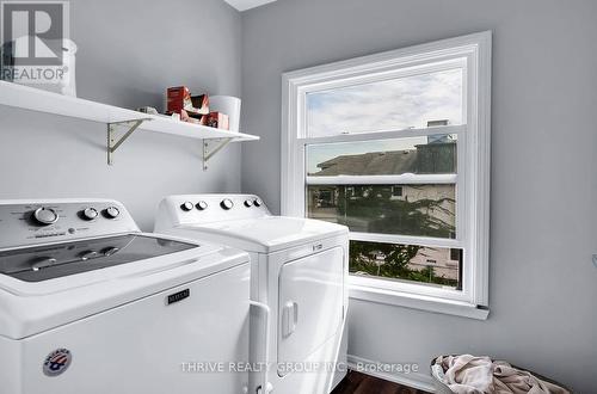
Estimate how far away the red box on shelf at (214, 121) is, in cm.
200.8
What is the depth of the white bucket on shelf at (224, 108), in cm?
214.5
